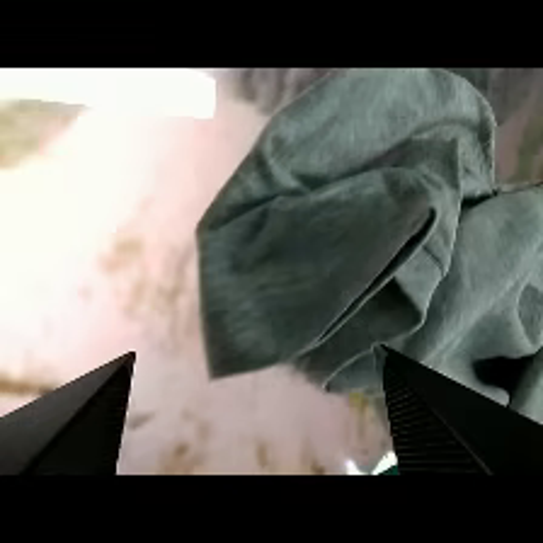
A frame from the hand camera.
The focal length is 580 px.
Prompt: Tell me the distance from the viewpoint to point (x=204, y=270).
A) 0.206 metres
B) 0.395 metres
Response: A)

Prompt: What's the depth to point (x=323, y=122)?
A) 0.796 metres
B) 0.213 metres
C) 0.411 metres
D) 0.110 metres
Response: B)

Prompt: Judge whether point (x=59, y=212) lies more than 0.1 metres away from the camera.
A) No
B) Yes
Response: B)

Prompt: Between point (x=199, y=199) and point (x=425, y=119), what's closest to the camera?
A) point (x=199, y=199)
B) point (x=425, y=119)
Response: A)

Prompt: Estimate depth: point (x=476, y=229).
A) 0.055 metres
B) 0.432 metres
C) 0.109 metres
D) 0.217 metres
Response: D)

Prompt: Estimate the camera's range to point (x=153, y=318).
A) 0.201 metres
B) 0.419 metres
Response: A)

